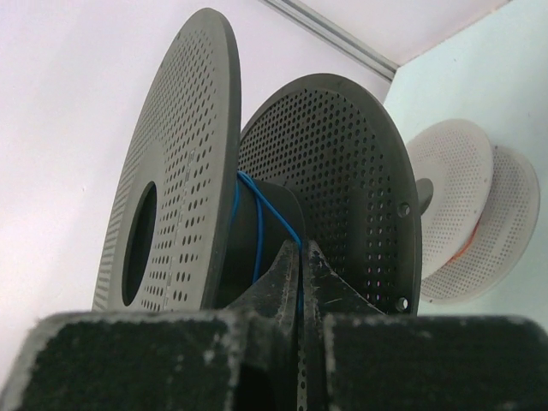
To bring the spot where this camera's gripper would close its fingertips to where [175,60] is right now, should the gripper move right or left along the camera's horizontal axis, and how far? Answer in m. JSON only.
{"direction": "left", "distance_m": 0.058}

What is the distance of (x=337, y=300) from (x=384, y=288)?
0.053 metres

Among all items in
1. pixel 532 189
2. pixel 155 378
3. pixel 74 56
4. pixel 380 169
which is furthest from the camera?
pixel 74 56

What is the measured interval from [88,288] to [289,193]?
0.626m

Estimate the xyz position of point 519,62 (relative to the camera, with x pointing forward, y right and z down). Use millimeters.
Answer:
(427, 302, -176)

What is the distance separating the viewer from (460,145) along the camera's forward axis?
0.361m

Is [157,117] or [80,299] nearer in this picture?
[157,117]

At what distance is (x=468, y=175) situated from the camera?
1.087 feet

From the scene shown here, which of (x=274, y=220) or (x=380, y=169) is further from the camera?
(x=274, y=220)

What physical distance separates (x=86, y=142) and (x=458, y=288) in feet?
2.104

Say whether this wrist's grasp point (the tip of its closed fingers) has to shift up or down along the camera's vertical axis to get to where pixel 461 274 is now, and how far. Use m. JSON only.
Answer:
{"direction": "down", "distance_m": 0.055}

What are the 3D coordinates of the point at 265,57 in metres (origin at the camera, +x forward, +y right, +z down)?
(0.760, -0.015, -0.303)

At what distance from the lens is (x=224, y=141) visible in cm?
10.7

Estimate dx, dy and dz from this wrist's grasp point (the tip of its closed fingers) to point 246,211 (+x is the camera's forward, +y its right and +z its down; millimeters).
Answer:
(11, -23, -15)

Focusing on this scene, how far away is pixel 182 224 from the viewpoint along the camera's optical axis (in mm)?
124

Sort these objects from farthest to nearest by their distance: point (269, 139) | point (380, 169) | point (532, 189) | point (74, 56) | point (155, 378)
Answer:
1. point (74, 56)
2. point (532, 189)
3. point (269, 139)
4. point (380, 169)
5. point (155, 378)

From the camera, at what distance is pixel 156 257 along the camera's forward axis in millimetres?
144

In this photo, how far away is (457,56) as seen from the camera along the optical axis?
566mm

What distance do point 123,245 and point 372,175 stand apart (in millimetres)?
127

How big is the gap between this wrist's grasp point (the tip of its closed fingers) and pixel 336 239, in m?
0.016

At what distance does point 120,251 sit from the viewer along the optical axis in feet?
0.634

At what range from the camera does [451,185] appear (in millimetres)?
349

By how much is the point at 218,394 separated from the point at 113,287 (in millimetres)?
182

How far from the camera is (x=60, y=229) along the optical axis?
0.671 meters

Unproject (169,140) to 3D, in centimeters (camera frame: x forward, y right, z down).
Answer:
(15.8, -4.3, -2.7)

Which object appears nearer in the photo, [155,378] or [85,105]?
[155,378]

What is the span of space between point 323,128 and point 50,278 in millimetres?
666
